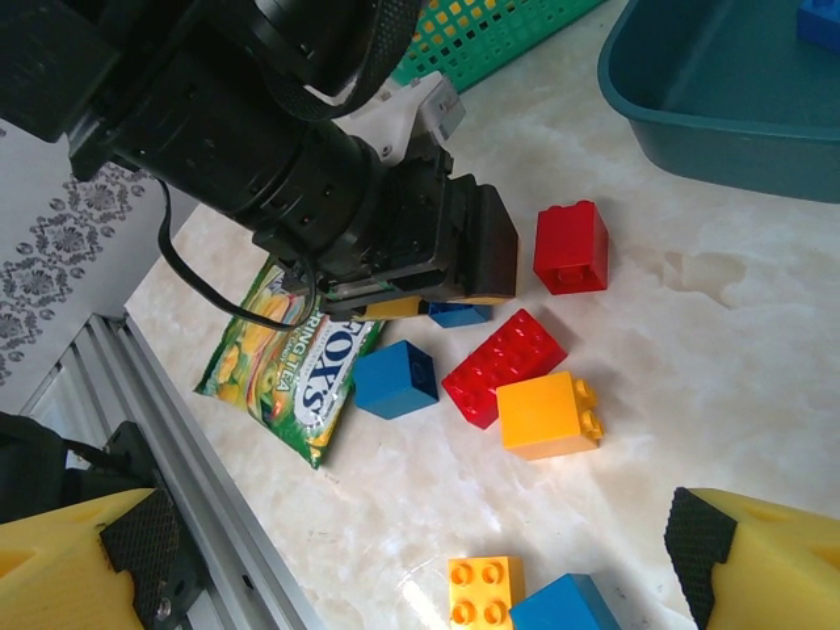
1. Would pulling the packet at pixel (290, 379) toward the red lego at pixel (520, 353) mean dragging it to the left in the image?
No.
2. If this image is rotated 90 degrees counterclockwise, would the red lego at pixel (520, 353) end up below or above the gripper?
Above.
